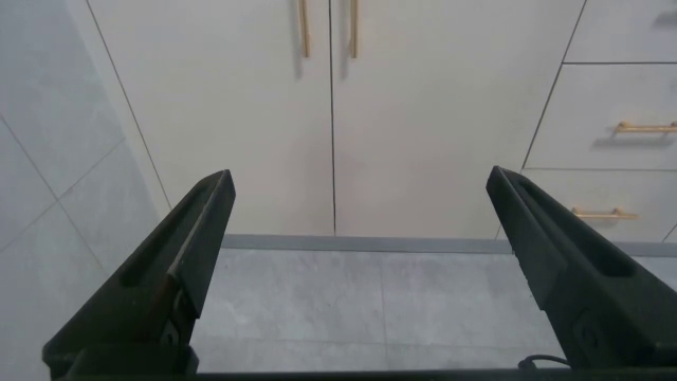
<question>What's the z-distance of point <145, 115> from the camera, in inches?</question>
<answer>26.9 inches</answer>
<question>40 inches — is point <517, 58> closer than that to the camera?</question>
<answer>Yes</answer>
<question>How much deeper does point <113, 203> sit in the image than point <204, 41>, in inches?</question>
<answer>4.3 inches</answer>
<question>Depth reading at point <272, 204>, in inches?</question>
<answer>32.7 inches</answer>
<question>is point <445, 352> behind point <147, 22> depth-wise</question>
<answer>Yes</answer>
